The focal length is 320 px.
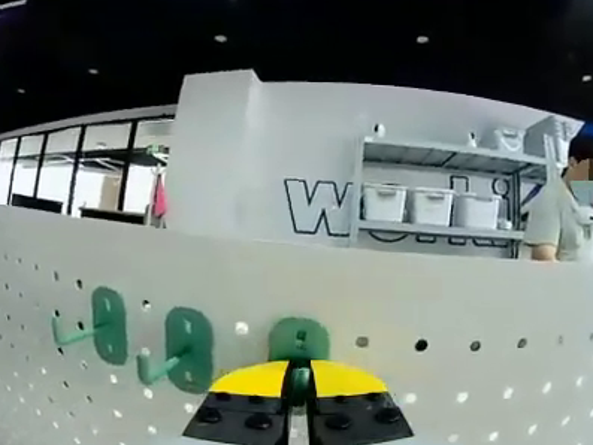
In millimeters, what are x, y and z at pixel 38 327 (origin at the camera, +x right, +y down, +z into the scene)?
(-178, 75, 155)

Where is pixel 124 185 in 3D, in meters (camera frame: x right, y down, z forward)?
(-2.131, -0.442, 3.496)

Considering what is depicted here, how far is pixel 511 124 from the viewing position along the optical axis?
2.342 metres

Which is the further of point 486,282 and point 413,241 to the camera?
point 413,241

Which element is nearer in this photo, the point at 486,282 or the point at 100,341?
the point at 486,282

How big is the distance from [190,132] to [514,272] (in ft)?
9.441

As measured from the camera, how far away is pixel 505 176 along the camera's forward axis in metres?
2.362

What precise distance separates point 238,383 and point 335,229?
8.256ft

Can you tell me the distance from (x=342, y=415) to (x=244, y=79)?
9.592 ft

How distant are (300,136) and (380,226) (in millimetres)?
1118

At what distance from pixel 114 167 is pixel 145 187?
2.026 ft

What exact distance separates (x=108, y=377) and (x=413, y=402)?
0.162 m

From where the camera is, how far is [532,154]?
2057 mm

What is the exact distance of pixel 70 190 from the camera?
355.3 centimetres

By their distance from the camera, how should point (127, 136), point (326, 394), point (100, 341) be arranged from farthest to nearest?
point (127, 136) → point (100, 341) → point (326, 394)

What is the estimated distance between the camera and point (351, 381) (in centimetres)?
9.5

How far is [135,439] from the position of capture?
5.48 inches

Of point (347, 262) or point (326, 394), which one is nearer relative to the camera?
point (326, 394)

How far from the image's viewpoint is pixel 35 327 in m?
0.156

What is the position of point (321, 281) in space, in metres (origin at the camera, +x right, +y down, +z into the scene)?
(0.010, 0.024, 0.127)

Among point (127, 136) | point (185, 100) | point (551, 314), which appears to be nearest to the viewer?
point (551, 314)

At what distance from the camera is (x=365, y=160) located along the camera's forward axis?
2.426m

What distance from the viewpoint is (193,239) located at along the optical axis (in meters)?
0.136
